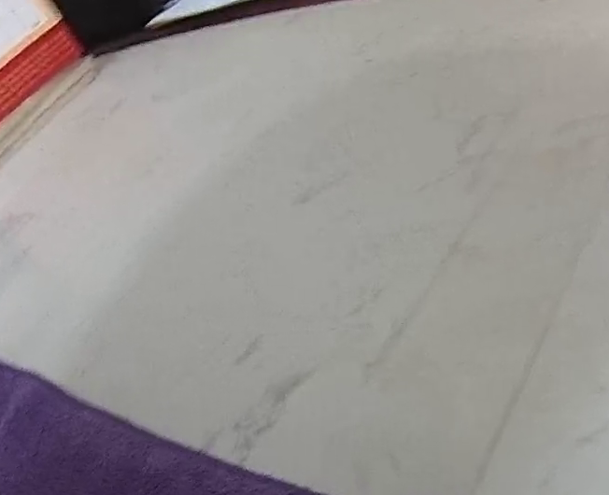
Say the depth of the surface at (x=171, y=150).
approx. 0.507 m
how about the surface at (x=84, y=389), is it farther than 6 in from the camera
yep
